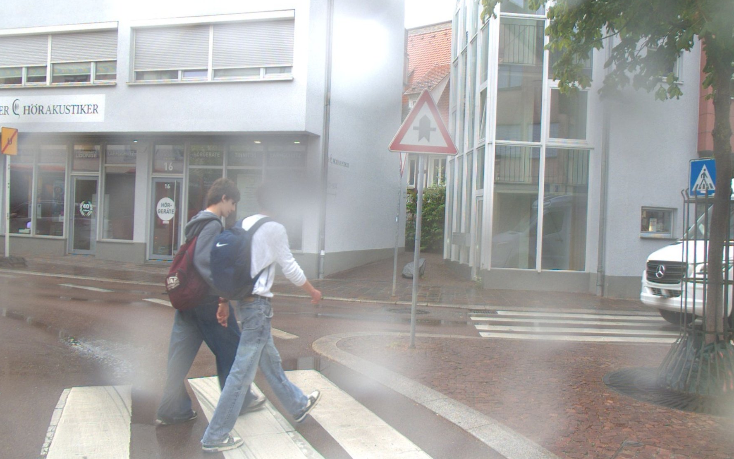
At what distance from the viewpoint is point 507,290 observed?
52.4 feet

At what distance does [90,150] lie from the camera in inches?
798

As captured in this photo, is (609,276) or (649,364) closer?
(649,364)

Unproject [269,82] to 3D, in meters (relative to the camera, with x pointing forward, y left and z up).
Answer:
(15.98, 2.33, 3.36)

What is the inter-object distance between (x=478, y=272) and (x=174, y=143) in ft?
28.4

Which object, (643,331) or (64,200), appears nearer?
(643,331)

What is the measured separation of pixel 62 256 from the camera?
62.9 feet

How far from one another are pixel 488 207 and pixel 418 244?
10.5 metres

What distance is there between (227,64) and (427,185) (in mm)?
13941

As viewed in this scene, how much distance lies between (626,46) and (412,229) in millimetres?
19698

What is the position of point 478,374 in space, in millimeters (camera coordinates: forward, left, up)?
(6746, -1128, -1391)

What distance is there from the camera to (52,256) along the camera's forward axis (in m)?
19.2

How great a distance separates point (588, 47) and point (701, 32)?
7.65ft

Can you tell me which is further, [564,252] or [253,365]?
[564,252]

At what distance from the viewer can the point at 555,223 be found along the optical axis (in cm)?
1929

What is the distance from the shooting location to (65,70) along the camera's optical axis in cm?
1820

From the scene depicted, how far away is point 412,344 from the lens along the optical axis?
8.26 meters

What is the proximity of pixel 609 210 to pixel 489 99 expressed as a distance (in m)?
3.76

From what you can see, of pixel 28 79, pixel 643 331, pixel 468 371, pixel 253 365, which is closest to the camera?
pixel 253 365

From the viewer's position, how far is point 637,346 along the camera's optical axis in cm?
843

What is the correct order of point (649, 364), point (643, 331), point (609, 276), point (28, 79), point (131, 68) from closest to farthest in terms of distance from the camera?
point (649, 364), point (643, 331), point (609, 276), point (131, 68), point (28, 79)

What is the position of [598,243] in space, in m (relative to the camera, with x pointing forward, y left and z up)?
(16.12, -5.60, -0.32)

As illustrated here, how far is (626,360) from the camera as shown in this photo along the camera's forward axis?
7.55 meters
